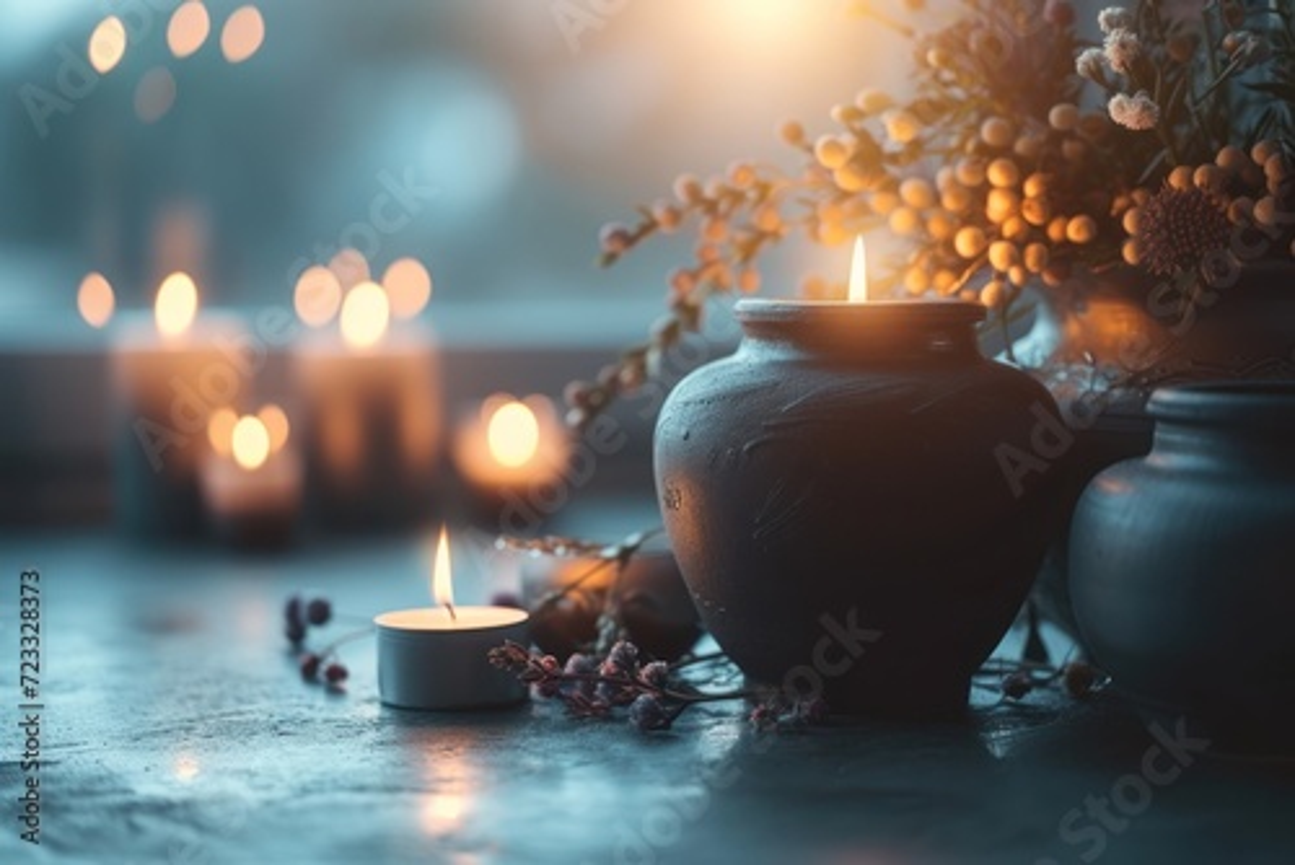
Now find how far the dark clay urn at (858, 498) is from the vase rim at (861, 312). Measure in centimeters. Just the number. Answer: 4.9
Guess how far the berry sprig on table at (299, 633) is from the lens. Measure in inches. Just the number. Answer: 33.7
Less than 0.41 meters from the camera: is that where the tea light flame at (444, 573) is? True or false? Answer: false
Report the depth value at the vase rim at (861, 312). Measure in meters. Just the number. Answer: 0.726
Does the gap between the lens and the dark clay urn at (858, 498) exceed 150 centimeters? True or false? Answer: false
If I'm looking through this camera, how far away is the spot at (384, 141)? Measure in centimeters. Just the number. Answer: 124.8
